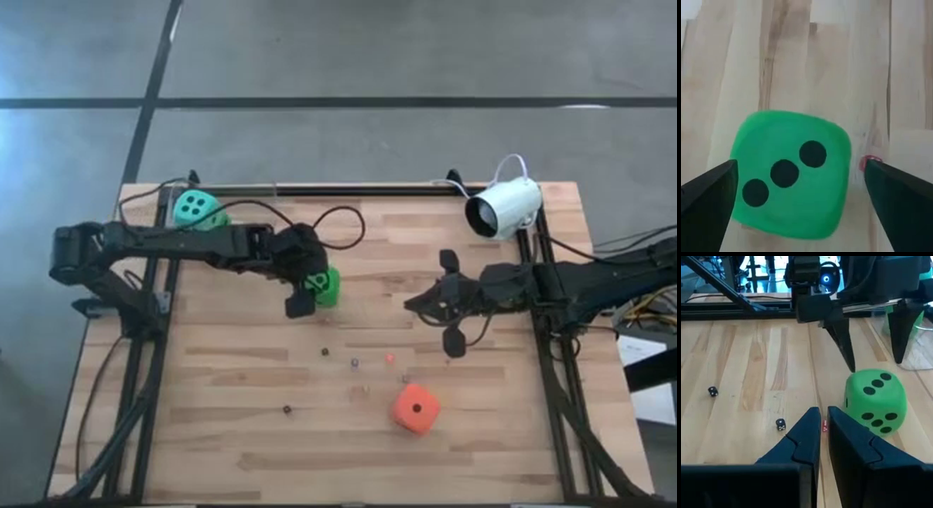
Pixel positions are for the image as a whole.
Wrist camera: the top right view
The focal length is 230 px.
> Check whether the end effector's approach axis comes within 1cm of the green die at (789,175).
no
